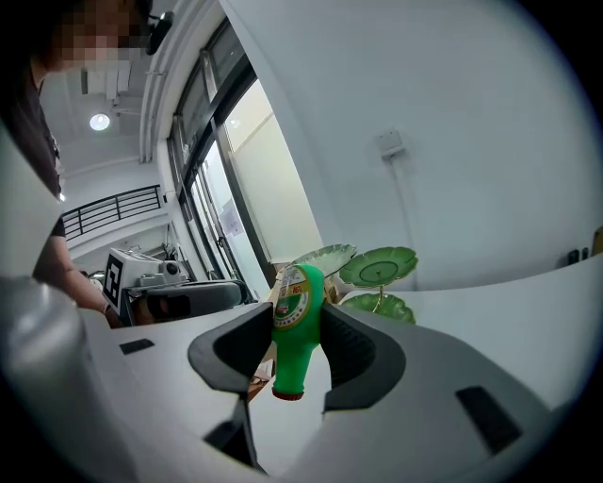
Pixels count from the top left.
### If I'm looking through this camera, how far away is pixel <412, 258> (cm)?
28.7

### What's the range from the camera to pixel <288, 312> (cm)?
9.2

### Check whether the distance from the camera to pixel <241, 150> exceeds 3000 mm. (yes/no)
no

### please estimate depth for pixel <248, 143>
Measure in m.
1.175

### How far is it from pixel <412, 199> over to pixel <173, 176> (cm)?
460.5

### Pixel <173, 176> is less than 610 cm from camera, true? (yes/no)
yes

